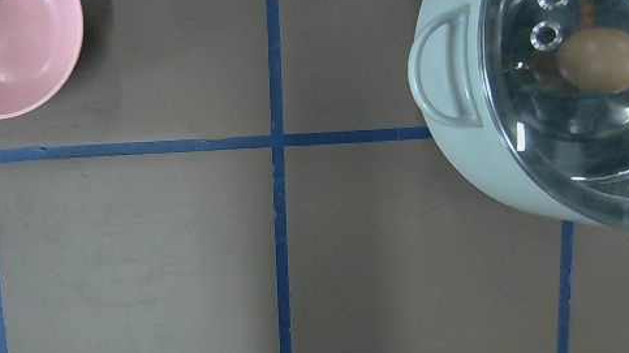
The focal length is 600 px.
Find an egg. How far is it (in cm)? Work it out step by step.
Pixel: (601, 57)
Edge pixels: (599, 28), (599, 93)
Apparent size = 93 − 28 = 65 px
True size ≈ 4.6 cm
Distance = focal length × true size / apparent size = 600 × 4.6 / 65 = 42.5 cm
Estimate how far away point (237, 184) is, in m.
0.494
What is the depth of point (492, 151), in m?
0.381
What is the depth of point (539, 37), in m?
0.443
